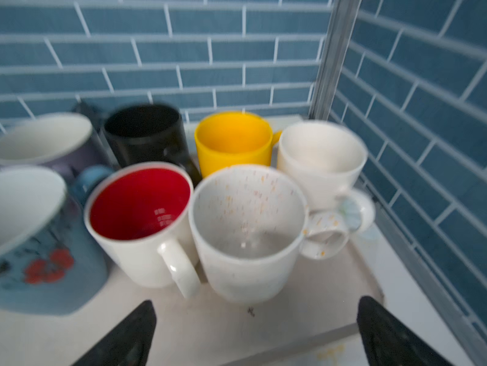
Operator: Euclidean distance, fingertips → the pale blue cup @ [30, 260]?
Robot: Roughly 13.9 centimetres
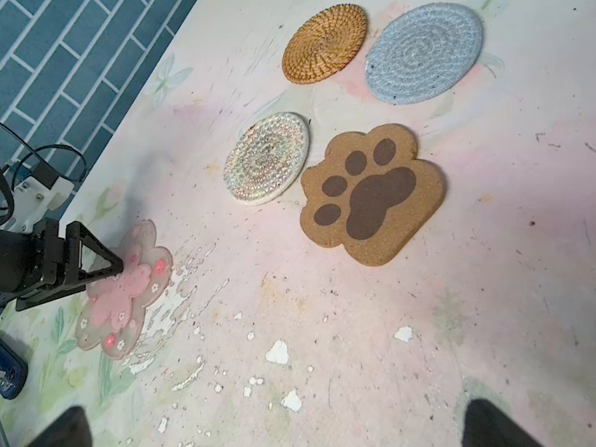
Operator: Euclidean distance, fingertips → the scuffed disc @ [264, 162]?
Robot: Roughly 33.3 centimetres
